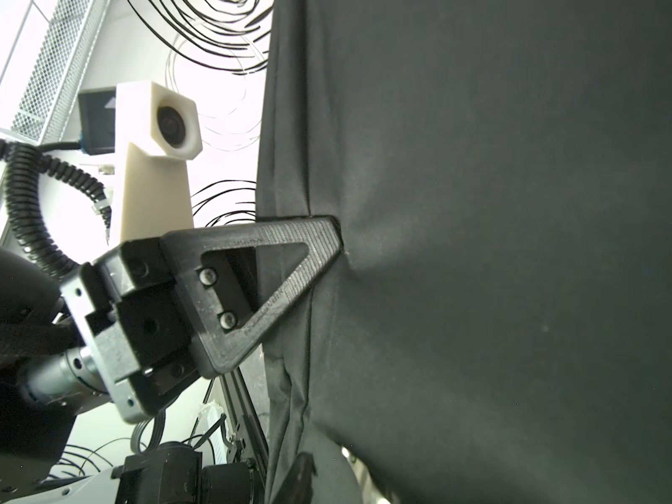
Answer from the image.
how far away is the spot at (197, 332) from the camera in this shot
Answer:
Roughly 11.7 centimeters.
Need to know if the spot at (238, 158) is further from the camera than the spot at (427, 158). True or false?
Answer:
True.
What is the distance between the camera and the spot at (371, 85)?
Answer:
Roughly 7.6 centimeters.
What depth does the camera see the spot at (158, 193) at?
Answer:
Roughly 13.7 centimeters.
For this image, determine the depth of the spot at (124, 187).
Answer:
Roughly 12.7 centimeters.
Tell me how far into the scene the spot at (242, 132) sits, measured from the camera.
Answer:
Roughly 55.1 centimeters.
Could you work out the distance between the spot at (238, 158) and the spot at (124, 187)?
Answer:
Roughly 46.3 centimeters.
